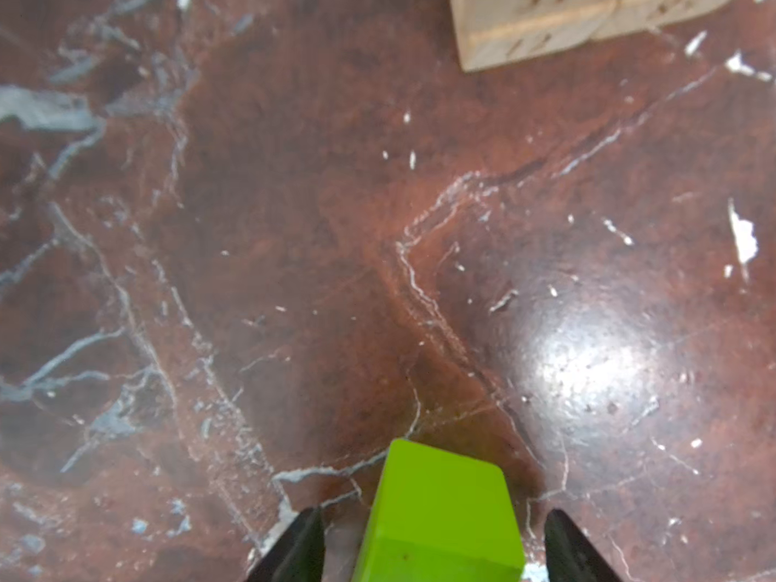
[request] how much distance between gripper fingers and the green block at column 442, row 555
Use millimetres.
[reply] 28
